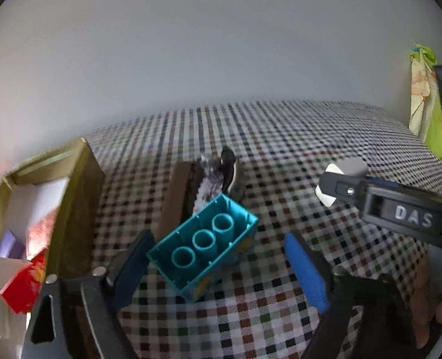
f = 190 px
farther target (the spot at pixel <297, 289>, the brown block at pixel <175, 199>) - the brown block at pixel <175, 199>
line length the brown block at pixel <175, 199> to the gold tin box at pixel <81, 182> - 4 inches
depth reading for the gold tin box at pixel <81, 182> - 6 inches
3D dist the adapter at pixel <345, 169> to the spot at pixel <201, 131> - 8 inches
the adapter at pixel <345, 169> depth value - 5 inches
